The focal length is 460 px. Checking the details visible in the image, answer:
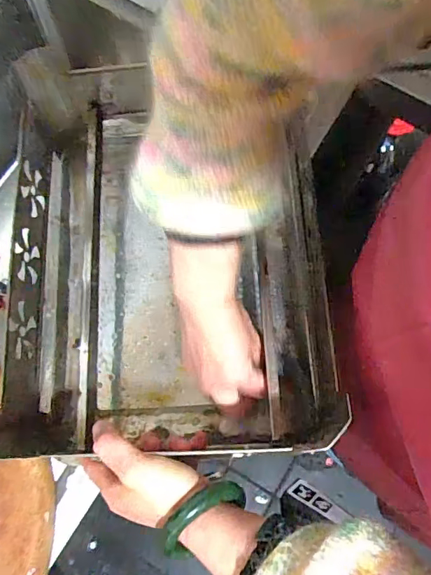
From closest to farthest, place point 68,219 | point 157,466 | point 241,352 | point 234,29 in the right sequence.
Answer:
point 234,29, point 157,466, point 241,352, point 68,219

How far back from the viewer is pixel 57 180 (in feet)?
1.78

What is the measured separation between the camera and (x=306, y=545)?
289 mm

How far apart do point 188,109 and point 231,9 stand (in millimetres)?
64

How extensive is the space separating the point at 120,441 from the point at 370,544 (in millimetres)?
188

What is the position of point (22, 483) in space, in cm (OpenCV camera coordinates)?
(-18.4, 18.6, 42.7)

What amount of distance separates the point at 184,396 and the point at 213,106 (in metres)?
0.31

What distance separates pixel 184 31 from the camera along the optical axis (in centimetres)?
25.4

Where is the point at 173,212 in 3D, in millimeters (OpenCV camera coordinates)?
(-30, -54, 329)

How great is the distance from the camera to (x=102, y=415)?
1.581 ft

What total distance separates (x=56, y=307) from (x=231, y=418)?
0.23 meters

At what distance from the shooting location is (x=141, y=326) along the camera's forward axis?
1.675 ft

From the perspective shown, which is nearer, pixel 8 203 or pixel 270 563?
pixel 270 563

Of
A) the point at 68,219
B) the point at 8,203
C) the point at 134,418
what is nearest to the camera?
the point at 134,418

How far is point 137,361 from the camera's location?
0.50 m

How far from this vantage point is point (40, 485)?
0.43 metres

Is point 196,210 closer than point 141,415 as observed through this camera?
Yes

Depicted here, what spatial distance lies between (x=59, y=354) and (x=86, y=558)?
90.3cm

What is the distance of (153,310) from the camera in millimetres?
513

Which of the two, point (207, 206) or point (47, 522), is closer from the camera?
point (207, 206)

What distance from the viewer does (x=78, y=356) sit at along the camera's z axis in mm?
500

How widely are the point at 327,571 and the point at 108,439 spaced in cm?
17.7

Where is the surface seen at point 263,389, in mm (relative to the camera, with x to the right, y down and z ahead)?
(45, 97, 433)
